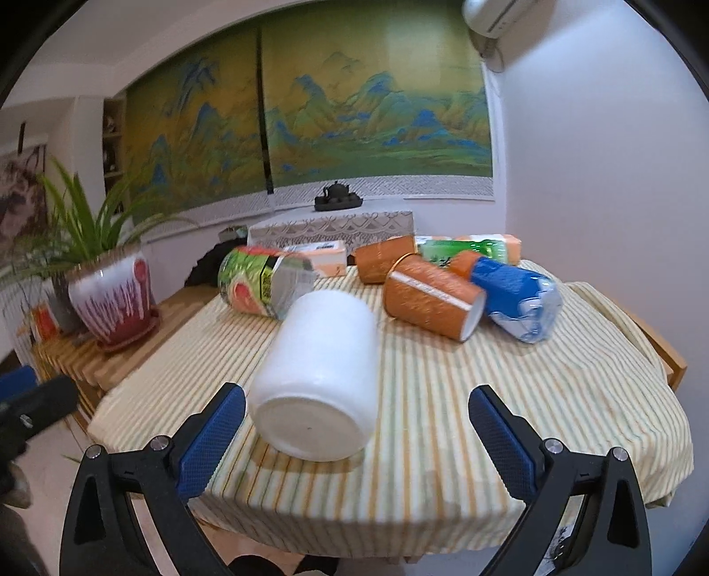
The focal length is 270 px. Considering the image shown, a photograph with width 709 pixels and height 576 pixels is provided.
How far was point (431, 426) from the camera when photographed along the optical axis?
0.17 metres

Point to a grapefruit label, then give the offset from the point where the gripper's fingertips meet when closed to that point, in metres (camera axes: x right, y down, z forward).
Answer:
[262, 284], offset (-0.100, -0.060, 0.148)

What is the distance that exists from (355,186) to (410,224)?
79.6 centimetres

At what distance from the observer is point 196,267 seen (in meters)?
1.46

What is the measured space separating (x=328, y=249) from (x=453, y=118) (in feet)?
5.23

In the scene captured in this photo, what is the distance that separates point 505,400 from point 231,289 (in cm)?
29.8

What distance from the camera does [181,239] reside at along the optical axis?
6.194ft

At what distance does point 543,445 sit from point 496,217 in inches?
75.12

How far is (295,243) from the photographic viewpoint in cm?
112.9

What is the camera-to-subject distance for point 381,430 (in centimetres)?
16.9

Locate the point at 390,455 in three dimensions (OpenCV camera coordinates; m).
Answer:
(0.021, 0.091, 0.149)

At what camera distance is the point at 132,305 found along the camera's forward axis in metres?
0.31

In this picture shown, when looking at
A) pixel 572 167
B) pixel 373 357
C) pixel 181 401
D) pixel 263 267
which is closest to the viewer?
pixel 373 357

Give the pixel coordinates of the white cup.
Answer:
[317,377]

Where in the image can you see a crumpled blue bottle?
(514,301)

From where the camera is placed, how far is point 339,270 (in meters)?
0.43

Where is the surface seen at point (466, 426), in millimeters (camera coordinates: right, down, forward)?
(74, 81, 161)

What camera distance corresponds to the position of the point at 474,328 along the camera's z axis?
270mm

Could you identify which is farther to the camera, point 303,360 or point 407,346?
point 407,346

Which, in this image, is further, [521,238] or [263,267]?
[521,238]

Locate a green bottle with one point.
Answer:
(484, 247)
